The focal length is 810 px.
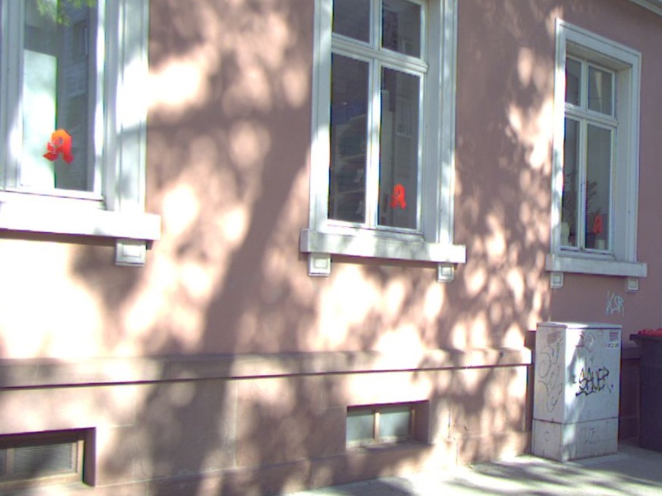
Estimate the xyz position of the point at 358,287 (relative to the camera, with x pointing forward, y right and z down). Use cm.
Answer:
(564, 20, 27)

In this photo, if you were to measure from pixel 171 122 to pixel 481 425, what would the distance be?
3.23m

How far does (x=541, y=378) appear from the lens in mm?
6585

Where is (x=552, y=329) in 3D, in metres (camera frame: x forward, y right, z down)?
(6.55, 1.83, 0.65)

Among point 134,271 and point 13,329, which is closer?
point 13,329

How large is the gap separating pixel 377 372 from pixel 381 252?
0.81 meters

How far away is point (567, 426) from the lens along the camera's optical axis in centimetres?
636

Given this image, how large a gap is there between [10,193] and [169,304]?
102 cm

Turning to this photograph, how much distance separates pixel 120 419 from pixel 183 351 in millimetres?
533

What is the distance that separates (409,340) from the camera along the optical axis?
5.90 metres

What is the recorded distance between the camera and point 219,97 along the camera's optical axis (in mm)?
5047

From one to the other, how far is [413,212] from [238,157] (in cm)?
180

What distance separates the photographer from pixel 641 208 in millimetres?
7781

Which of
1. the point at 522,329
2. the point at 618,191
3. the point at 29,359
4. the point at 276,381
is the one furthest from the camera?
the point at 618,191

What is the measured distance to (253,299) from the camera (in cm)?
514

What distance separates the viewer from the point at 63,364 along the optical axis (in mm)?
4327

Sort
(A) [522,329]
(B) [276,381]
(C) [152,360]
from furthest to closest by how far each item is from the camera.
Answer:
(A) [522,329] → (B) [276,381] → (C) [152,360]

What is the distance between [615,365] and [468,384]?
148 centimetres

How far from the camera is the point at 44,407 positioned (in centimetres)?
429

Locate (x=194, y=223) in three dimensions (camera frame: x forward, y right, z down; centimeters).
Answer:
(492, -80, -14)

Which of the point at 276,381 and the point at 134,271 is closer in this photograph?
the point at 134,271

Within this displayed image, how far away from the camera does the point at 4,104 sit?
14.7ft

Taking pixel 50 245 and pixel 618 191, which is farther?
pixel 618 191
